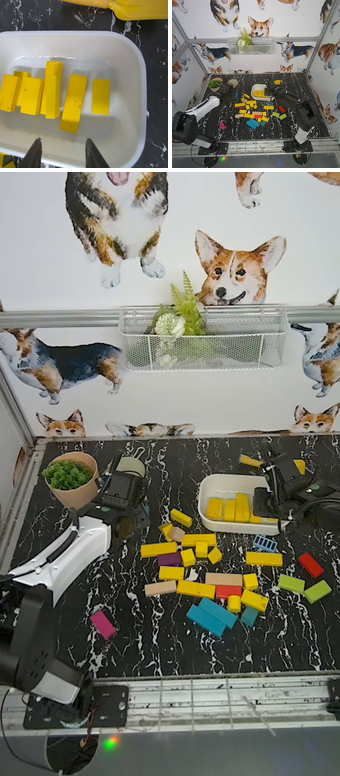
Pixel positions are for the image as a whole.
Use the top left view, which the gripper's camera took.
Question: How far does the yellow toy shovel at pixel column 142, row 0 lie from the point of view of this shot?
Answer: about 21.7 centimetres

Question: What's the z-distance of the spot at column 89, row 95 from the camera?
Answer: about 20.7 centimetres

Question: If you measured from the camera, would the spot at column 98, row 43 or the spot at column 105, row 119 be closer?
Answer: the spot at column 98, row 43

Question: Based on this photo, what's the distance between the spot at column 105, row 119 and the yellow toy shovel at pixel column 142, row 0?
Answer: about 20.5 centimetres

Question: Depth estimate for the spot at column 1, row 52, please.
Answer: about 17.7 centimetres

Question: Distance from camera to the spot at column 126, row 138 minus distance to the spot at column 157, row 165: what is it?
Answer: about -3.5 centimetres

